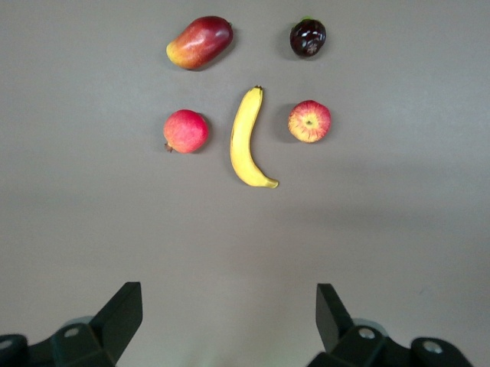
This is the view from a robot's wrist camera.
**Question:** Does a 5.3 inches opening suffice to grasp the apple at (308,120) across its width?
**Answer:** yes

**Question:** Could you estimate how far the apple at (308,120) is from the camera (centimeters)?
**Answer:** 50.3 centimeters

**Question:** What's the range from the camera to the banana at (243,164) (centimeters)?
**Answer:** 55.3 centimeters

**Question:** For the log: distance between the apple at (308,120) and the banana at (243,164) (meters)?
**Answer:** 0.141 meters

